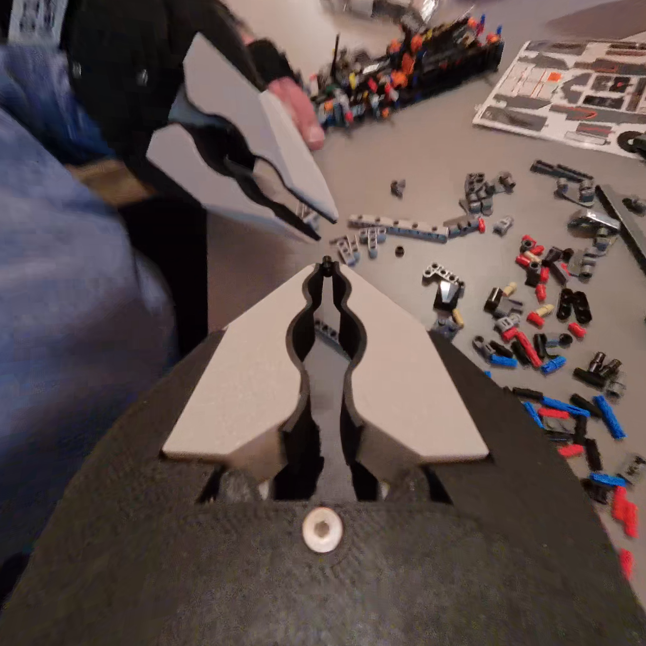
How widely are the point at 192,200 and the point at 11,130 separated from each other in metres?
0.244

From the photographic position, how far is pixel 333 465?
0.721 feet

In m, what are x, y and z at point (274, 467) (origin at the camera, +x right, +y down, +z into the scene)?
(-0.010, 0.030, 0.074)

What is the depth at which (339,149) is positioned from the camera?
34.4 cm

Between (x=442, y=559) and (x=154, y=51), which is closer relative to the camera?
(x=442, y=559)

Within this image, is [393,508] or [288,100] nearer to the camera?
[393,508]

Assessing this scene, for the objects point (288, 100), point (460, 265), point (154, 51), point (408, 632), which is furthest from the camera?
point (460, 265)

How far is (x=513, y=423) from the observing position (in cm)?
7.1

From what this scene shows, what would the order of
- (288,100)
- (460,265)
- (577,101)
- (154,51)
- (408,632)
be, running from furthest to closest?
(577,101), (460,265), (288,100), (154,51), (408,632)

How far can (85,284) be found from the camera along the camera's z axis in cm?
25.9

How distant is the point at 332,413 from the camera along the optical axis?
0.766 feet

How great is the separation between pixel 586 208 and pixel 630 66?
8.02 inches

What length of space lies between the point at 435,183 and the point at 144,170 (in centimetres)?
23.9

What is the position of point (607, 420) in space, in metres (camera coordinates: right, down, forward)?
(0.165, 0.056, 0.197)

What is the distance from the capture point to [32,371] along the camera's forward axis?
0.210 m

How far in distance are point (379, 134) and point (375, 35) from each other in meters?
0.205

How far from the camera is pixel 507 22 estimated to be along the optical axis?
380 millimetres

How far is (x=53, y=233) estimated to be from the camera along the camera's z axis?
0.266 metres

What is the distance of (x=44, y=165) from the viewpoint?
299 millimetres

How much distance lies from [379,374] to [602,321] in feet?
0.736

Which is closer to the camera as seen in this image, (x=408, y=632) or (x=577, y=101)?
(x=408, y=632)

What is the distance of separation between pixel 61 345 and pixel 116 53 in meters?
0.178

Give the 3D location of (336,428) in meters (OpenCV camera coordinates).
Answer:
(0.009, 0.069, 0.229)
